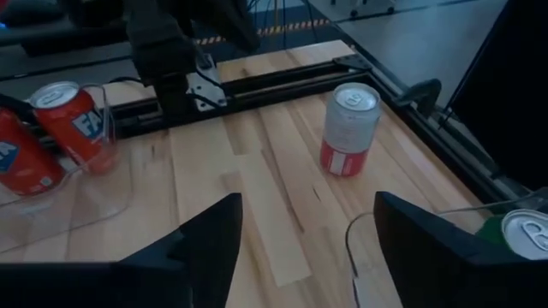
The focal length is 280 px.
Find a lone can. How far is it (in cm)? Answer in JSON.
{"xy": [350, 128], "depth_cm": 32.7}
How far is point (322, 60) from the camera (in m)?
0.617
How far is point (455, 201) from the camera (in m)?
0.370
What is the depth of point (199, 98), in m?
0.486
